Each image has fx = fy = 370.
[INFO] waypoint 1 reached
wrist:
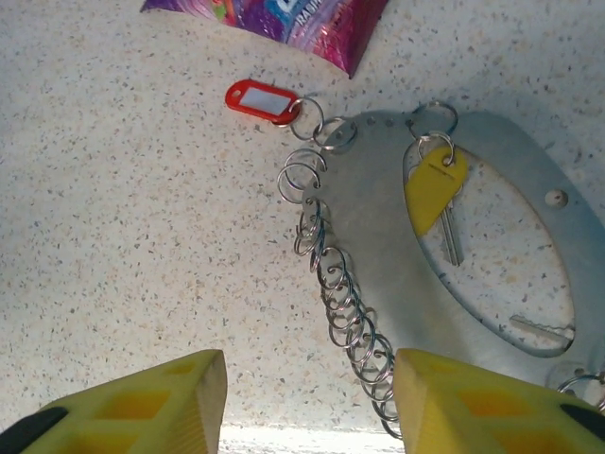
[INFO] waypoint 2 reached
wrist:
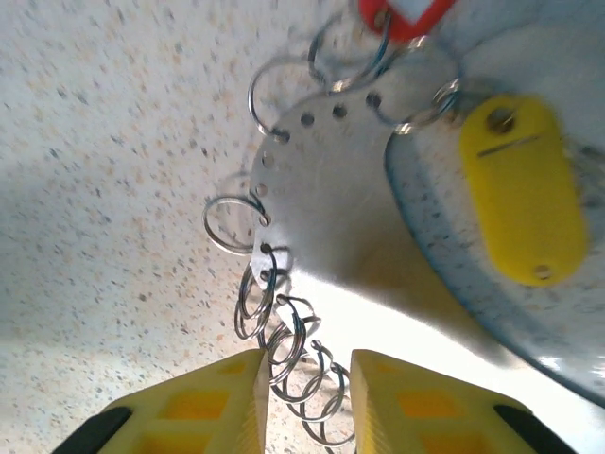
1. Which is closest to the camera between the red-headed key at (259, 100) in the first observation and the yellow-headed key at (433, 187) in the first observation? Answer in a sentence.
The yellow-headed key is closer.
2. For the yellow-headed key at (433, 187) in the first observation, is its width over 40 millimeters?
no
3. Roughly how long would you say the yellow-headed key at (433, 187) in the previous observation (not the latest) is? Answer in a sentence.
I'd put the yellow-headed key at (433, 187) in the previous observation (not the latest) at 40 millimeters.
